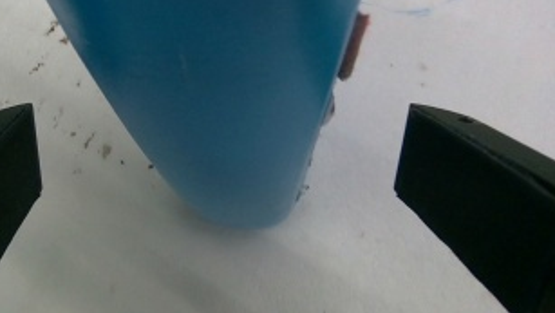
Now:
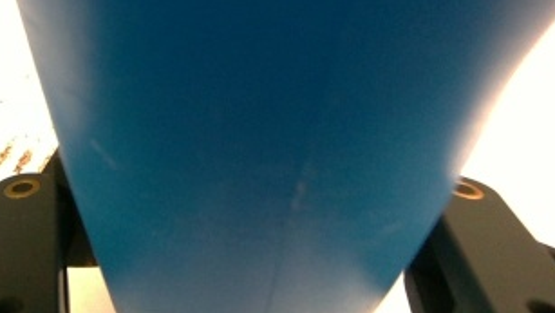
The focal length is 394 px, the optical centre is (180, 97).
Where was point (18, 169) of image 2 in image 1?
hidden
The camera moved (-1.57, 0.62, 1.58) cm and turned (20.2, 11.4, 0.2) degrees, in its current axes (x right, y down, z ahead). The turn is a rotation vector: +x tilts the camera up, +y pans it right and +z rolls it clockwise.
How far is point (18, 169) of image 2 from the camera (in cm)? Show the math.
In image 1: hidden, so can't triangulate
Estimated depth ≈ 17.7 cm
